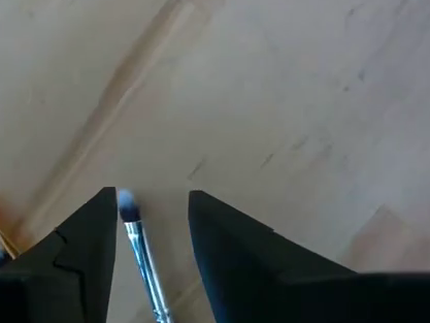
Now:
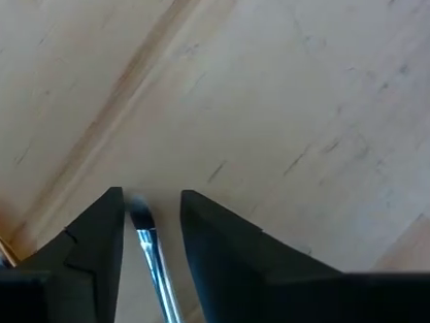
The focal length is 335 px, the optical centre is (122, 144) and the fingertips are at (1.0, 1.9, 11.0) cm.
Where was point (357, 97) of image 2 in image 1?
[322, 100]
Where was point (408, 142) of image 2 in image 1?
[367, 141]
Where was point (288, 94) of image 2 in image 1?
[261, 97]
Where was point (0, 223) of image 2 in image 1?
[1, 218]
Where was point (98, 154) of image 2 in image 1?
[90, 153]
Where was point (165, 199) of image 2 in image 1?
[151, 192]
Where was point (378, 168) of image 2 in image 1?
[344, 163]
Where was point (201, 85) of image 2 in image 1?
[183, 89]
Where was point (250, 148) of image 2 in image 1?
[228, 145]
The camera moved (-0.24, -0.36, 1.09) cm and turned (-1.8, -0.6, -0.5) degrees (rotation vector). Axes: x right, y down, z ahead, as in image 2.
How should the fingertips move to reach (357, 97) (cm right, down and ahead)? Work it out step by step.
In image 1: (322, 100)
Lens distortion: small
Corrected for the turn = (322, 100) rotated by (1.8, 0.6, 0.5) degrees = (328, 91)
Disparity in x = 328 - 357 = -29 px
Pixels from centre = 328 - 122 = 206 px
Depth = (focal length · move right - pixels from centre · move ahead) / disparity = (335 · (-0.24) - 206 · 1.09) / (-29) = (-80.4 - 224.54) / (-29) = -304.94 / (-29) = 10.5 cm
Right of the camera = (x - centre x) · depth / focal length = (357 - 122) · 10.5 / 335 = 7.4 cm
Down from the camera = (y - centre y) · depth / focal length = (97 - 144) · 10.5 / 335 = -1.5 cm
From the fingertips = (right, down, depth) - fingertips = (7.4, -1.5, 10.5) - (1.0, 1.9, 11.0) = (6.4, -3.4, -0.5) cm
Between the fingers? no
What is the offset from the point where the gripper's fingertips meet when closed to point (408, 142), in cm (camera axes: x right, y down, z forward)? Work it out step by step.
In image 1: (367, 141)
Lens distortion: small
Corrected for the turn = (367, 141) rotated by (1.8, 0.6, 0.5) degrees = (373, 133)
Disparity in x = 373 - 408 = -35 px
Pixels from centre = 373 - 122 = 251 px
Depth = (focal length · move right - pixels from centre · move ahead) / disparity = (335 · (-0.24) - 251 · 1.09) / (-35) = (-80.4 - 273.59) / (-35) = -353.99 / (-35) = 10.1 cm
Right of the camera ≈ 8.8 cm
Down from the camera ≈ 0.0 cm
From the fingertips = (right, down, depth) - fingertips = (8.8, 0.0, 10.1) - (1.0, 1.9, 11.0) = (7.8, -1.9, -0.9) cm
Between the fingers? no
